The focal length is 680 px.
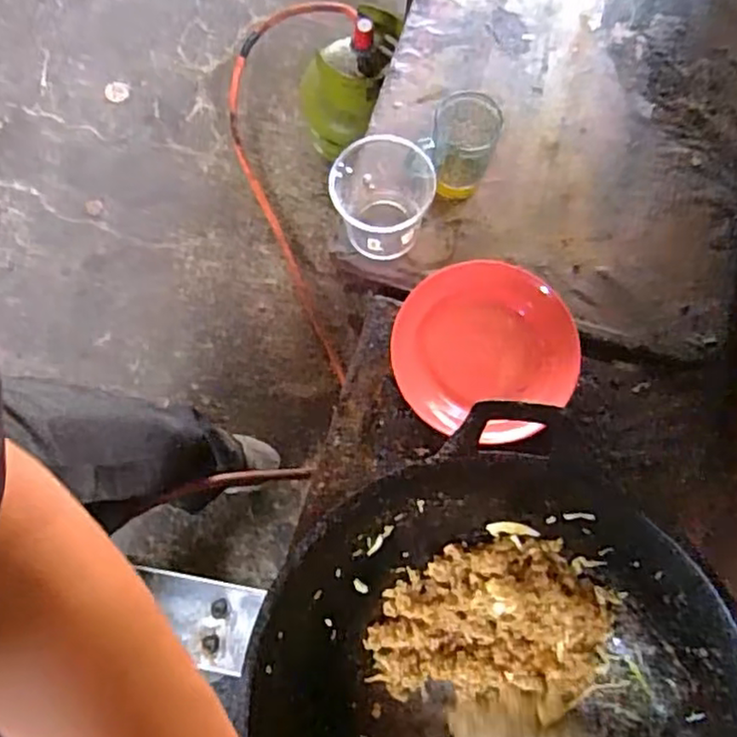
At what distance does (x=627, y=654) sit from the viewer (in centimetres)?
57.5

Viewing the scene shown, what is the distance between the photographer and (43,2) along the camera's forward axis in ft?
5.226

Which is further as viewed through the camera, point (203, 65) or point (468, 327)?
point (203, 65)

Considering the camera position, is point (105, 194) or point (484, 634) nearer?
point (484, 634)

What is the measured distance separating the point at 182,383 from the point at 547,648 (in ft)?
3.346

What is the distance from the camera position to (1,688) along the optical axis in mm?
273

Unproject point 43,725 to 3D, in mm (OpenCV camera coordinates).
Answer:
(-136, 149, 282)

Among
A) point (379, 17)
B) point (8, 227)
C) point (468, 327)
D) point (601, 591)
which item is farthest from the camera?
point (8, 227)

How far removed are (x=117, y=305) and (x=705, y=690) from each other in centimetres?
126.9

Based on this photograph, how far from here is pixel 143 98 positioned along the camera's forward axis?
153.4cm

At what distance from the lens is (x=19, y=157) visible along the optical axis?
4.826 ft

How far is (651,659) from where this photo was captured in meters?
0.564

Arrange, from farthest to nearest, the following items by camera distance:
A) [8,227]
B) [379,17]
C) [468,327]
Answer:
[8,227]
[379,17]
[468,327]

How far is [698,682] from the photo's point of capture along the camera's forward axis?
534 millimetres

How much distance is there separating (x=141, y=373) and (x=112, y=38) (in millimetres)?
803

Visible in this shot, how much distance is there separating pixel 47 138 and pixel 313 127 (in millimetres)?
615

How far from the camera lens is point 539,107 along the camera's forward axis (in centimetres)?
88.5

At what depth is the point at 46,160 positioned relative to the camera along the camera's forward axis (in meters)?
1.482

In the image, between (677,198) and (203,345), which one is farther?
(203,345)

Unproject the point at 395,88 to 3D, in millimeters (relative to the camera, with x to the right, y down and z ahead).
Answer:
(35, -366, 885)

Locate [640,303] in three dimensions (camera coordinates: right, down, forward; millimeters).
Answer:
(328, -79, 816)

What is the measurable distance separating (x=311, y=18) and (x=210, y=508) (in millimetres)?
1138

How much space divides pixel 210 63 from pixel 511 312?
1120 mm
